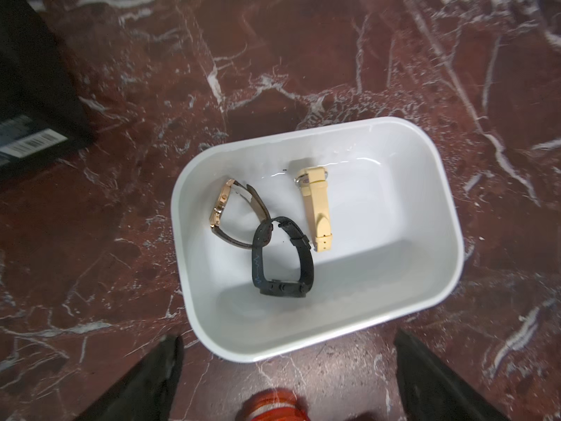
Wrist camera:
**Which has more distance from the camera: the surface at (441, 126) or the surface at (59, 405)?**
The surface at (441, 126)

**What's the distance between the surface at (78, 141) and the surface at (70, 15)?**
About 5.8 in

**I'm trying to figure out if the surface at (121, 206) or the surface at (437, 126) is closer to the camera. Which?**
The surface at (121, 206)

